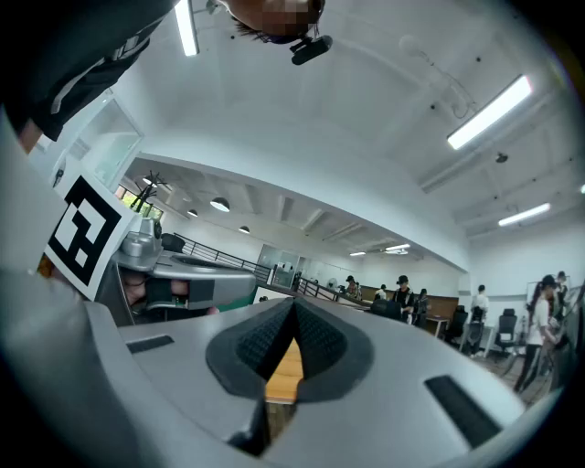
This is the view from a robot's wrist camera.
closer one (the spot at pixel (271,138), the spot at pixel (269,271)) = the spot at pixel (271,138)
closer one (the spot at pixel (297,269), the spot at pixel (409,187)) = the spot at pixel (409,187)
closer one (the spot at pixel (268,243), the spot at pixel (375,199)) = the spot at pixel (375,199)
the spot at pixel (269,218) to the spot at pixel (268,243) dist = 1.10 m
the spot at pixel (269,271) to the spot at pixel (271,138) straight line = 5.38 m
